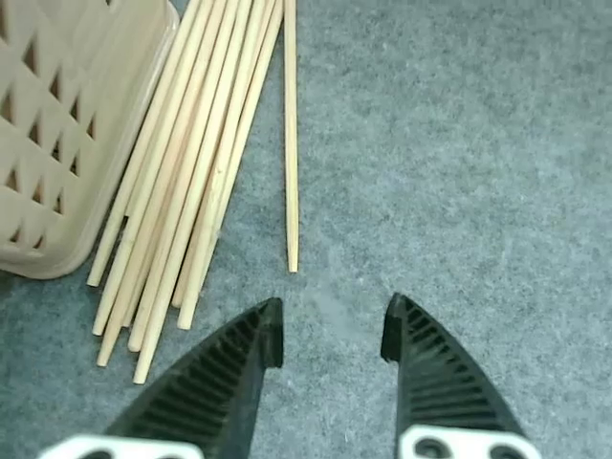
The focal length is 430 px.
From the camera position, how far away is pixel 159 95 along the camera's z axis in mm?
206

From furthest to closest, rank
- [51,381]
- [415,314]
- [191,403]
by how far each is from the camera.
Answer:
[51,381] → [415,314] → [191,403]

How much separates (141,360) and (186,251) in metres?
0.049

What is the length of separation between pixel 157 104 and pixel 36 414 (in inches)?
5.63

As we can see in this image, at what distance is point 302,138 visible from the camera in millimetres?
213

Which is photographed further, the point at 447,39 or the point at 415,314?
the point at 447,39

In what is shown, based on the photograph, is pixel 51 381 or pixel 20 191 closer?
pixel 20 191

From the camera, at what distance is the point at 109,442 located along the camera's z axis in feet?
0.242

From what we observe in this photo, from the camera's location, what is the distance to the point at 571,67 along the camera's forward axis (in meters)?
0.241

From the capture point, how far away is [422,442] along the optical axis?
74 mm

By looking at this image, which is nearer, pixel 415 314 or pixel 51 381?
pixel 415 314

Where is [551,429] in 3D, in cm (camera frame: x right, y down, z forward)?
(10.6, 9.1, 19.6)

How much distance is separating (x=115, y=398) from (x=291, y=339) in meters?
0.076

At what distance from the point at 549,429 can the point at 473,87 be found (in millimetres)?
171

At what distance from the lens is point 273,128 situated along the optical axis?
0.212 meters

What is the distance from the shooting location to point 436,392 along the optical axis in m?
0.089

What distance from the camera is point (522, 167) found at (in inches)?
8.78

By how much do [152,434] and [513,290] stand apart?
179mm

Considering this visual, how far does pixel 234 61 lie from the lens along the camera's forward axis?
0.705ft

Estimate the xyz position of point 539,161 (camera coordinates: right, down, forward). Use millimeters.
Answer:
(115, -36, 225)

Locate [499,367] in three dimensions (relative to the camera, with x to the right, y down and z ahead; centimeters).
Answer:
(8.4, 6.3, 19.9)

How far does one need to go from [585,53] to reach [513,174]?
3.60 inches

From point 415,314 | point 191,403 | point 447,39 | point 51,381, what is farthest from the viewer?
point 447,39
